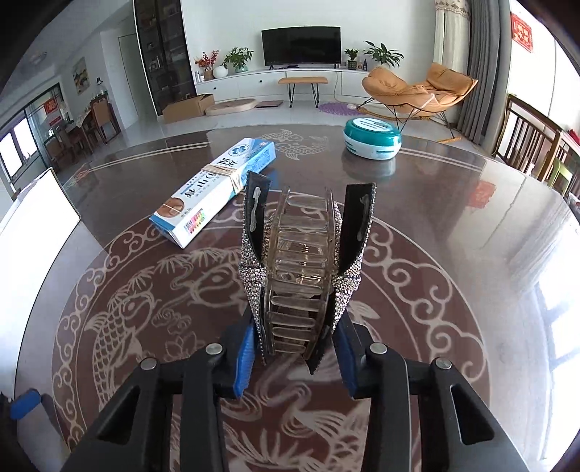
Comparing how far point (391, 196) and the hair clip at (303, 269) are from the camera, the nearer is the hair clip at (303, 269).
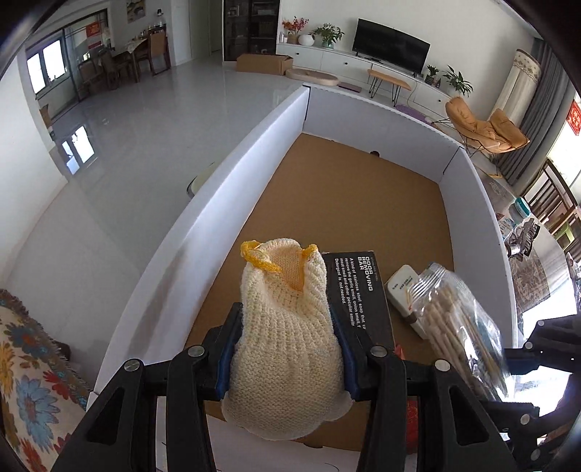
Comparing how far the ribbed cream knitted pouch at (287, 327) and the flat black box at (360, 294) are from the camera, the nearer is the ribbed cream knitted pouch.
